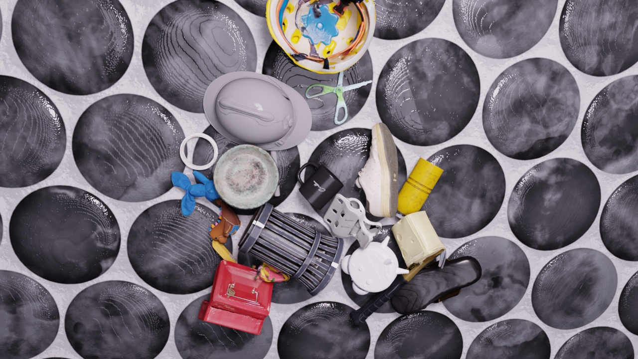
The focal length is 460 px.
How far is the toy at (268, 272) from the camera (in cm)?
120.8
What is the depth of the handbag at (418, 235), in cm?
118.9
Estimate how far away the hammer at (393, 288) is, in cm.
125.1
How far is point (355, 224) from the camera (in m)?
1.141
